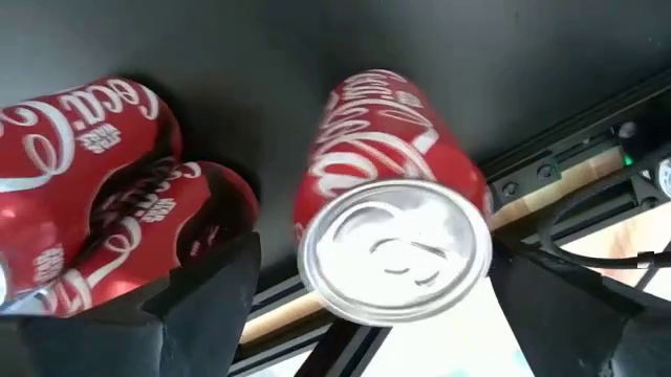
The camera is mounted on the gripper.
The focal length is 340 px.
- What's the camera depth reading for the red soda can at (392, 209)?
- 9.1 centimetres.
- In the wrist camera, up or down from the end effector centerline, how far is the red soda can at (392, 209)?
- Up: 1.8 centimetres.
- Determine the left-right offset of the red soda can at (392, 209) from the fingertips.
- Right: 0.3 centimetres.
